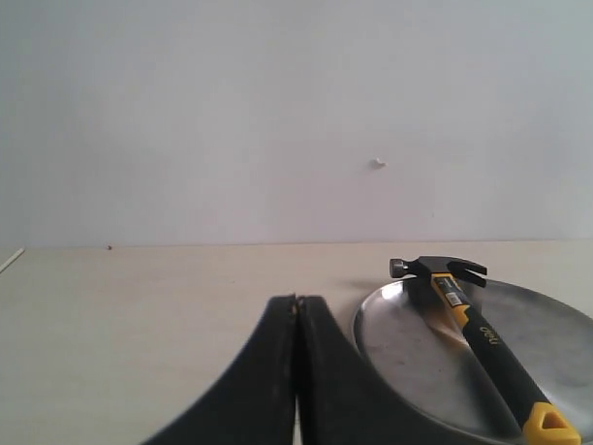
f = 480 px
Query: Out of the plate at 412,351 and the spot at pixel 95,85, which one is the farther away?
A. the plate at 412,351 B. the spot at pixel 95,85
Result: B
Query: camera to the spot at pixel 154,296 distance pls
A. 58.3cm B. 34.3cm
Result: A
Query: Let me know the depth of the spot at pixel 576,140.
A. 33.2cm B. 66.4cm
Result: B
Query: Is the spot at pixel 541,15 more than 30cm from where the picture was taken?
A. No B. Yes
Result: B
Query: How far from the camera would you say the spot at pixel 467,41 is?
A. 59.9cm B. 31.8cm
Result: A
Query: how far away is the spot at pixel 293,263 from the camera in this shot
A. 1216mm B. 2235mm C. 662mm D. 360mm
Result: C
